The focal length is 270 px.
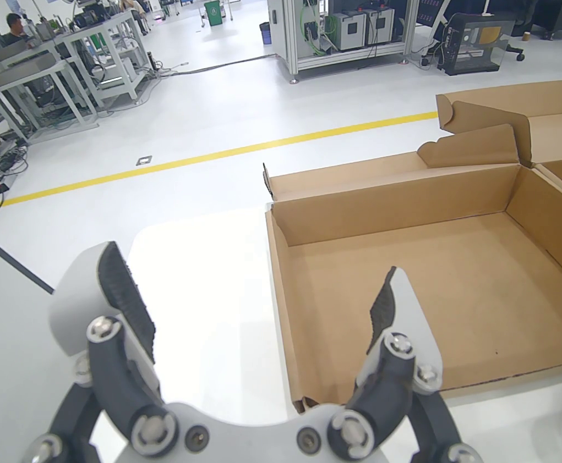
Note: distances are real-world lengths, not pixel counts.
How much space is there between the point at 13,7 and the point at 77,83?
2895 millimetres

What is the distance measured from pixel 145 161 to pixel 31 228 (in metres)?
0.960

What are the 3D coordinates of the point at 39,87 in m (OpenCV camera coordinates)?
(-3.144, -1.922, 3.113)

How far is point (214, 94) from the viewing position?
289.2 cm

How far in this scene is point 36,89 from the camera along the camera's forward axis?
3105 mm

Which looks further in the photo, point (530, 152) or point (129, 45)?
point (129, 45)

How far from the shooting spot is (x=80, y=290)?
74mm

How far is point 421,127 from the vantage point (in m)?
1.927

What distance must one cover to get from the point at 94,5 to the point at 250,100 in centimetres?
220.1

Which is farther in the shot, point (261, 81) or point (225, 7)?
point (225, 7)

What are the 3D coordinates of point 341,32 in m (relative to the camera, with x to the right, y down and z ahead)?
(0.562, -1.860, 2.602)

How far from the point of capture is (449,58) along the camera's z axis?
8.089 ft

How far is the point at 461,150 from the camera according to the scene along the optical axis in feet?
1.452

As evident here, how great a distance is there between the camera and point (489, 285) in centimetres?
29.2

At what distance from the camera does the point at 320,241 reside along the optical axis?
0.362 meters

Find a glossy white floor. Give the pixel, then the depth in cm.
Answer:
(217, 99), 279.6 cm

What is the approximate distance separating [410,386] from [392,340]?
1.4 centimetres

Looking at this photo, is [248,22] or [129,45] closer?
[129,45]
